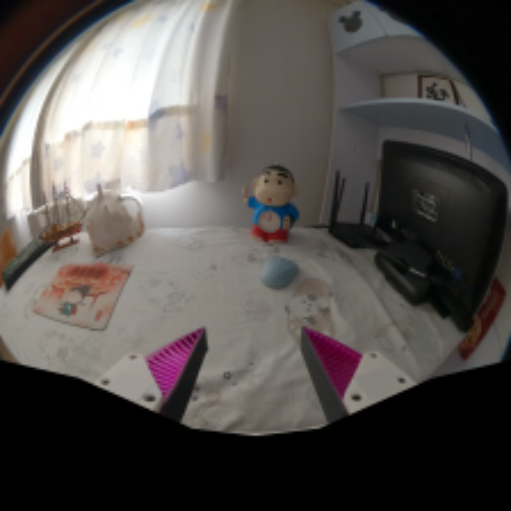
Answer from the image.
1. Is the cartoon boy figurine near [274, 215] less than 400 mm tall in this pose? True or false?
True
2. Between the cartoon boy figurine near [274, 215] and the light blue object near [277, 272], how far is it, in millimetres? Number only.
201
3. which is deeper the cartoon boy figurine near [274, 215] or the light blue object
cartoon boy figurine
